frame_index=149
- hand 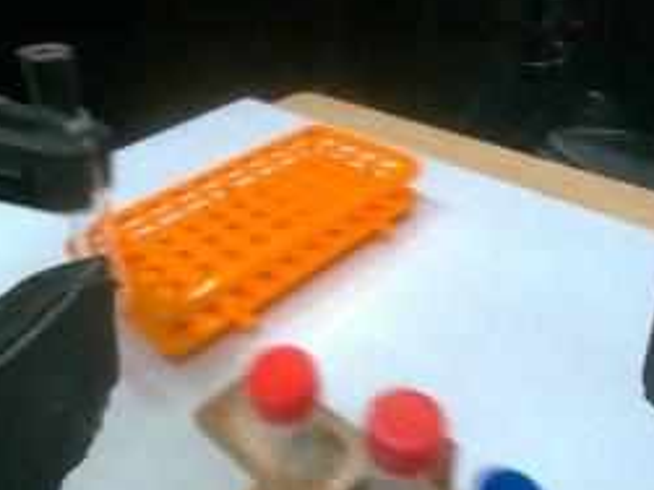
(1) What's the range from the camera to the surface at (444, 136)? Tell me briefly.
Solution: It's 62.0 centimeters away.
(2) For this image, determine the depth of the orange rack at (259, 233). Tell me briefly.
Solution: Roughly 37.3 centimeters from the viewpoint.
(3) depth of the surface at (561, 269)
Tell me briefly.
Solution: It's about 39.5 centimeters away.
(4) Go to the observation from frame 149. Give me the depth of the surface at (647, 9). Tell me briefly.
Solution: It's 161.2 centimeters away.
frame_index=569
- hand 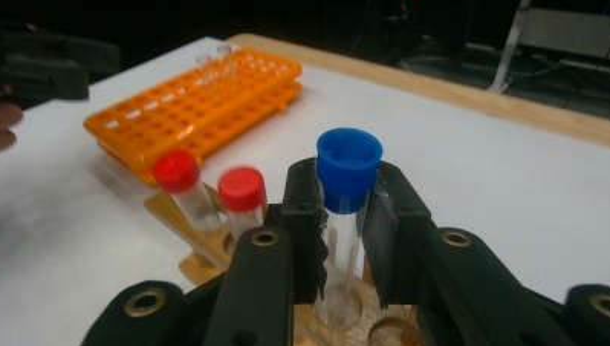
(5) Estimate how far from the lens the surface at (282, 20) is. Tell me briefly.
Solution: It's about 165.0 centimeters away.
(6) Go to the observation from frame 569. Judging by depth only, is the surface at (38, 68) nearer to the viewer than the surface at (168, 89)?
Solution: Yep
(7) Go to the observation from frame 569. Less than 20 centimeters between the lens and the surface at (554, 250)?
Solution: Nope
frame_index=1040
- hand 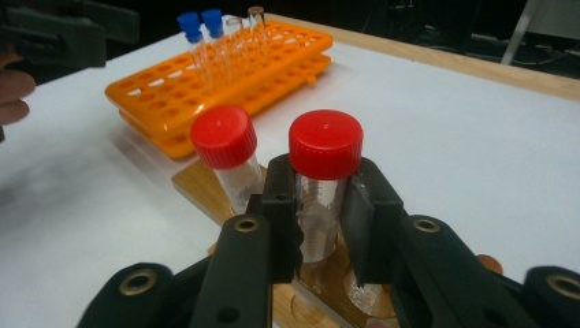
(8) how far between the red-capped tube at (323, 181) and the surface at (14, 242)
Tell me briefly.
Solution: Somewhere around 27.8 centimeters.
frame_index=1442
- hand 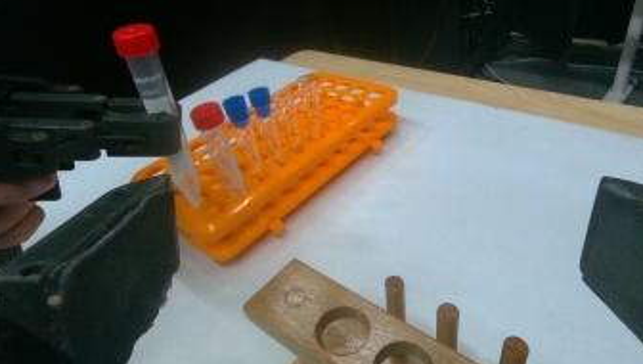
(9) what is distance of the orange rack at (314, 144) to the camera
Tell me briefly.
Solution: Roughly 36.1 centimeters from the viewpoint.
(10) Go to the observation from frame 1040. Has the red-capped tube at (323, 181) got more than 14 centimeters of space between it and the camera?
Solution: Nope
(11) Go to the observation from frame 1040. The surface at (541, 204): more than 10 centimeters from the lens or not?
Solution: Yep
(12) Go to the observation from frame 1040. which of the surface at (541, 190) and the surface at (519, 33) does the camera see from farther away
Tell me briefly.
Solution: The surface at (519, 33) is farther.
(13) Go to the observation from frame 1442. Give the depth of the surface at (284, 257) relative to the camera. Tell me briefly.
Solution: Somewhere near 32.7 centimeters.
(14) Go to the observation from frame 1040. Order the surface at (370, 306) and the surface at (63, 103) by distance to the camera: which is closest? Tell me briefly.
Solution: The surface at (370, 306), by the look of it.
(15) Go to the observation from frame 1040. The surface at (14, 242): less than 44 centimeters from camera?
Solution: Yep
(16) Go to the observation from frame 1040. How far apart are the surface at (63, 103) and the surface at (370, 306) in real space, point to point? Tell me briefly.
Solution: roughly 45.7 centimeters
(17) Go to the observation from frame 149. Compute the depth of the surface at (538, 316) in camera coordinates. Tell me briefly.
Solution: I'd say 35.9 centimeters.
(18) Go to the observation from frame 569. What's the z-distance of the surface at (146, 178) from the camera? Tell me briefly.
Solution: Roughly 32.5 centimeters from the viewpoint.
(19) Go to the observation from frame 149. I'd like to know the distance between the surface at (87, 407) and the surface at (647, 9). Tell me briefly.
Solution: 193.0 centimeters or so.
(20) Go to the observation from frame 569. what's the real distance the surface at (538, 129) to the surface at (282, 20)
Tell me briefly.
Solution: It comes to 151.0 centimeters.
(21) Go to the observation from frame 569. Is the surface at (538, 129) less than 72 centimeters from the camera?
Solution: Yep
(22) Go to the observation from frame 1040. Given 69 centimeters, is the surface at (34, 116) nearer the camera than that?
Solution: Yep
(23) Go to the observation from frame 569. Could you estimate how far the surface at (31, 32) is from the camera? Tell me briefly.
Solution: About 25.4 centimeters.
